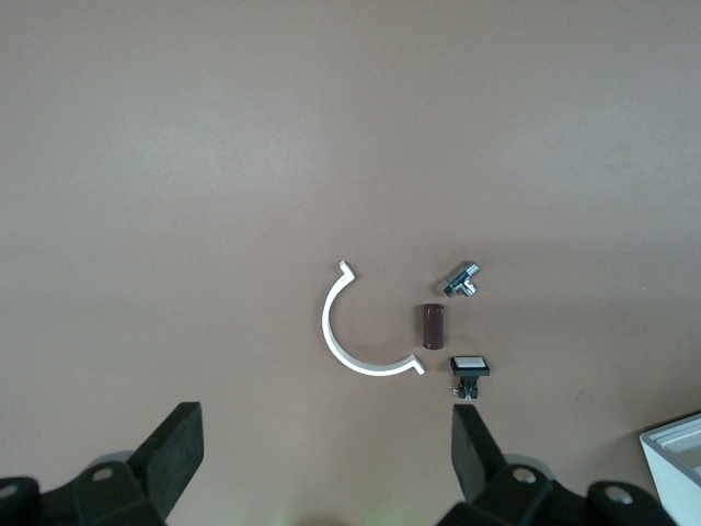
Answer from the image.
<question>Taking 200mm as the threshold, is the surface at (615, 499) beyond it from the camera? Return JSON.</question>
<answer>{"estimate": false}</answer>
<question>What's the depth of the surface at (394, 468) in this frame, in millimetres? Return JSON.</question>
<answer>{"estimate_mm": 667}</answer>
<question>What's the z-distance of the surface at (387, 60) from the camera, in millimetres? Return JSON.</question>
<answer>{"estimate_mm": 563}</answer>
